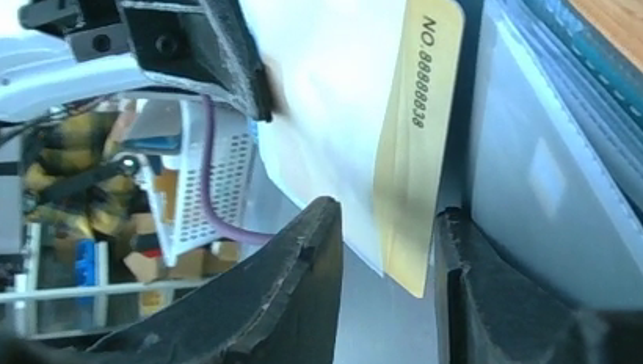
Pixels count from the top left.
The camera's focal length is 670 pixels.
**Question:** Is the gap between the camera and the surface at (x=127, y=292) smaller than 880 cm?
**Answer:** Yes.

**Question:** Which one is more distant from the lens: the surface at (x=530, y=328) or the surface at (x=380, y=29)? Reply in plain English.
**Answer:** Of the surface at (x=530, y=328) and the surface at (x=380, y=29), the camera is farther from the surface at (x=380, y=29).

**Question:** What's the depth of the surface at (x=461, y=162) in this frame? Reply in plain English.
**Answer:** The depth of the surface at (x=461, y=162) is 12.4 cm.

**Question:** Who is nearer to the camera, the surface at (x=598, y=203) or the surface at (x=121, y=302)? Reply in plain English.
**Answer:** Looking at the surface at (x=598, y=203) and the surface at (x=121, y=302), the camera sits closer to the surface at (x=598, y=203).

